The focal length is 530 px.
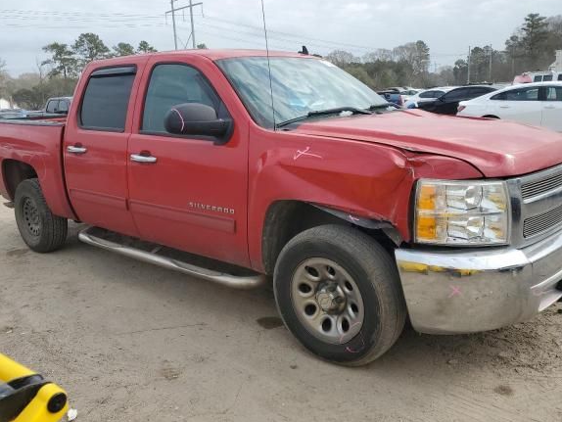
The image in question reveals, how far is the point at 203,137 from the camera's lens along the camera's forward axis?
358cm

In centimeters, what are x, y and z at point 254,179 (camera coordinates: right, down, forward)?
(-16, -19, 325)

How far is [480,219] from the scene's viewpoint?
258 centimetres

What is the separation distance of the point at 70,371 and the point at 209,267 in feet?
5.33

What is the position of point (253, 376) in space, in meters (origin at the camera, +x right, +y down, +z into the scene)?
(-0.16, 0.95, 3.08)

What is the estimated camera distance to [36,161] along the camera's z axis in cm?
507

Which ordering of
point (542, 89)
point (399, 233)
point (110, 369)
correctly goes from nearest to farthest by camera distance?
1. point (399, 233)
2. point (110, 369)
3. point (542, 89)

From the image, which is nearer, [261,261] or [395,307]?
[395,307]

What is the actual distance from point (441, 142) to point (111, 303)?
9.28 feet

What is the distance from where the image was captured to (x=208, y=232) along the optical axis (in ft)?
11.9

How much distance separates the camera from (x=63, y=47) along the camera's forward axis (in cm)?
5907

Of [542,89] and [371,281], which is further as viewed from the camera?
[542,89]

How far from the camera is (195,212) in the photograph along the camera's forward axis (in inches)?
143

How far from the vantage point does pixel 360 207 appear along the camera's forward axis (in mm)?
2789

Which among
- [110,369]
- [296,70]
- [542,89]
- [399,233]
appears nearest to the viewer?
[399,233]

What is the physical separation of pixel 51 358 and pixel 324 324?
174cm

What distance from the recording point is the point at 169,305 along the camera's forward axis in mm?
4111

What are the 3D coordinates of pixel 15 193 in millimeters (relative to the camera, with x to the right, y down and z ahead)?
(-2876, -191, 5748)

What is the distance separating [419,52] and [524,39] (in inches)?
564

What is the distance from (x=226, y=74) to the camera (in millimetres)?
3597

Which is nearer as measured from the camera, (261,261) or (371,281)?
(371,281)

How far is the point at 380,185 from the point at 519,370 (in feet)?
4.47

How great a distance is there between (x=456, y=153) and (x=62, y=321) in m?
2.99
